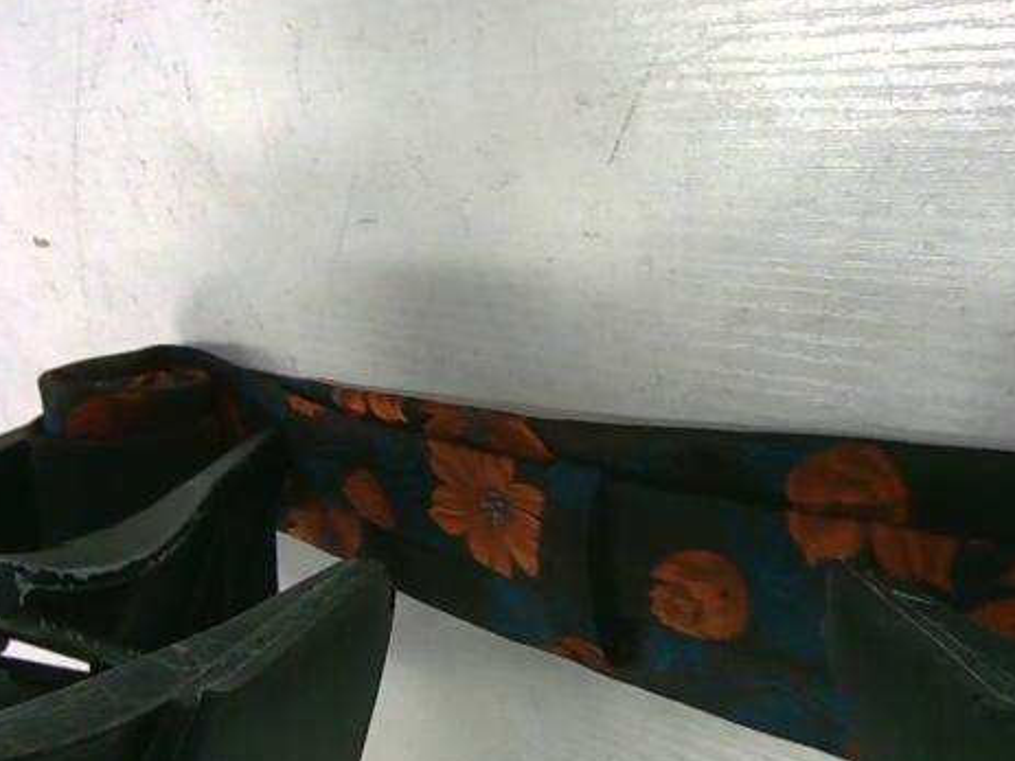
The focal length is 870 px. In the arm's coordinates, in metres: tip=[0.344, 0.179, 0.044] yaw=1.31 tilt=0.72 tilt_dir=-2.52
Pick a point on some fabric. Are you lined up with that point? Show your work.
Fabric: at (654, 558)
Spot straight below the gripper: (684, 473)
Gap right in the picture ≈ -0.005 m
Gap up in the picture ≈ -0.021 m
Picture right, in the arm's axes = (cos(yaw), sin(yaw)) = (cos(1.31), sin(1.31)) = (0.258, 0.966)
Picture up, in the arm's axes = (-sin(yaw), cos(yaw)) = (-0.966, 0.258)
Move = gap right * picture right + gap up * picture up = -0.005 * (0.258, 0.966) + (-0.021) * (-0.966, 0.258) = (0.019, -0.010) m
Target = tip + move = (0.344, 0.179) + (0.019, -0.010) = (0.363, 0.169) m
Length of the move = sqrt(0.019^2 + (-0.010)^2) = 0.021 m
Lined up (within 0.02 m)? 0.021 >= 0.02, so no
